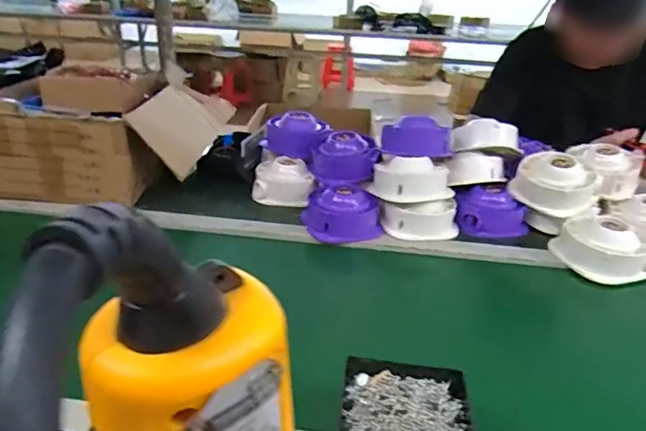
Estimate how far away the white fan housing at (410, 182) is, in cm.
90.7
